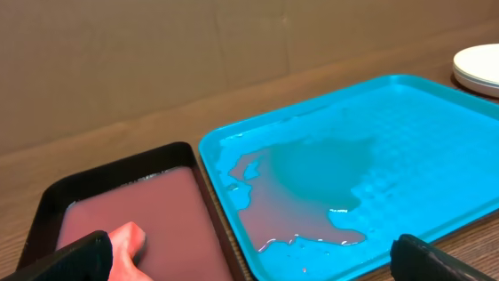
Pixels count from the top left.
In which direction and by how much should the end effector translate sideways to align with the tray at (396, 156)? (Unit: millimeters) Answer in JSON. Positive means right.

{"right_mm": 185}

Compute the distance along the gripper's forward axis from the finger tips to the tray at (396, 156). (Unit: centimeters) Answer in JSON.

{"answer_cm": 25.4}

